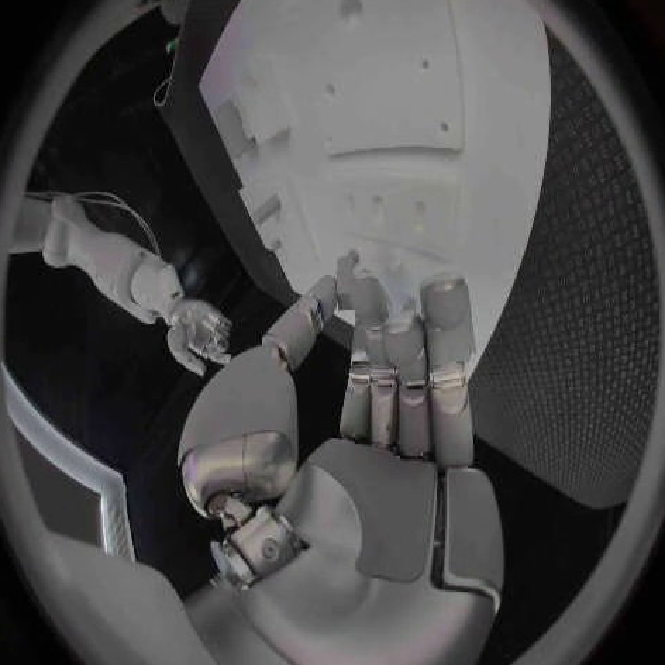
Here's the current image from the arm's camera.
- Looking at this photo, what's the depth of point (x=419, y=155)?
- 0.100 m
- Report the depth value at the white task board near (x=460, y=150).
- 0.079 m
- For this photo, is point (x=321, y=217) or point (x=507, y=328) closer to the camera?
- point (x=507, y=328)
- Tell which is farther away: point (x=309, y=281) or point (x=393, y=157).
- point (x=309, y=281)
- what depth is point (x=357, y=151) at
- 0.127 m
